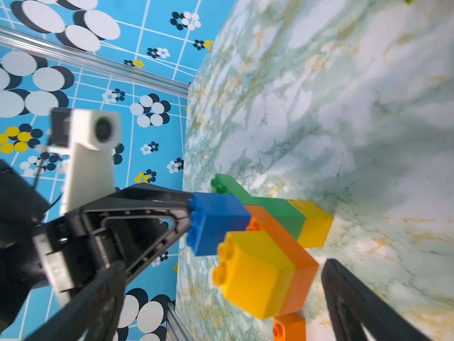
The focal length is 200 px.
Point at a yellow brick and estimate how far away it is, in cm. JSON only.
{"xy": [252, 276], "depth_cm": 10.8}
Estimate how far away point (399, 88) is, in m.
0.160
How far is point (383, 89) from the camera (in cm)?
17.0
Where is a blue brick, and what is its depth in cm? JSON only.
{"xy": [218, 215], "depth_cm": 13.8}
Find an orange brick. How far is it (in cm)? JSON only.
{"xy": [288, 324], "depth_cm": 19.5}
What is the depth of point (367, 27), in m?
0.190
